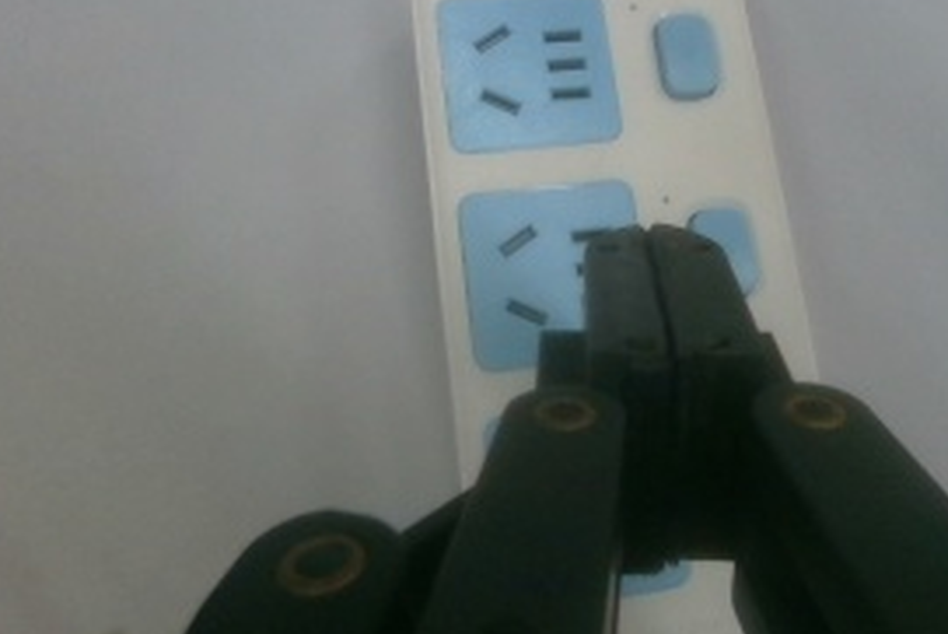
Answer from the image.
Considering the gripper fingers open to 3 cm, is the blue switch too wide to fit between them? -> no
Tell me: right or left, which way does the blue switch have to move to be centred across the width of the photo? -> left
